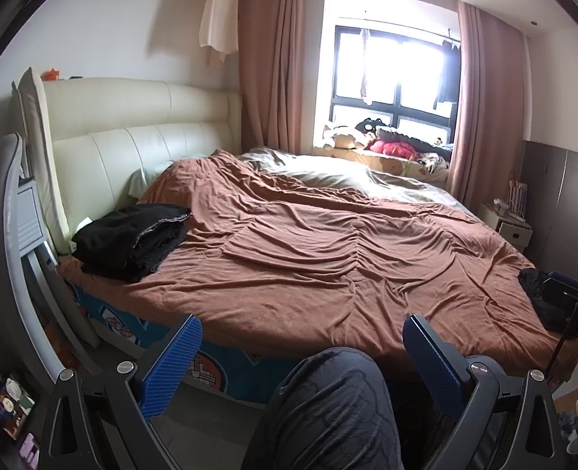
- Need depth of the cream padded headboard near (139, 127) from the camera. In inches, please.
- The depth is 38.5 inches.
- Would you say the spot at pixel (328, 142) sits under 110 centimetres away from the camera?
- No.
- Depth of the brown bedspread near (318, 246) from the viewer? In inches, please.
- It's about 29.3 inches away.
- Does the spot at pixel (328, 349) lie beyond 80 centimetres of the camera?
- No.
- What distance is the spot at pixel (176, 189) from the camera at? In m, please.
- 0.901 metres or so.
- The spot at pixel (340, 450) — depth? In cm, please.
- Roughly 20.1 centimetres from the viewpoint.
